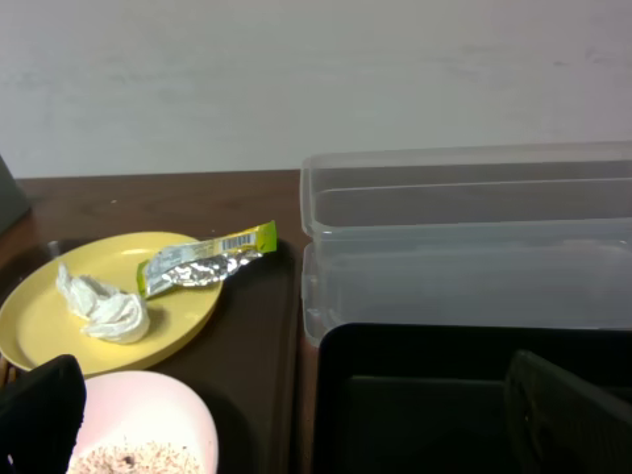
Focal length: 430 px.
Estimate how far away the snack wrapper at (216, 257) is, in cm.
38.2
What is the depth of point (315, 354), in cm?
31.7
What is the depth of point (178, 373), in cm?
31.2
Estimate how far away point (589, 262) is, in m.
0.383
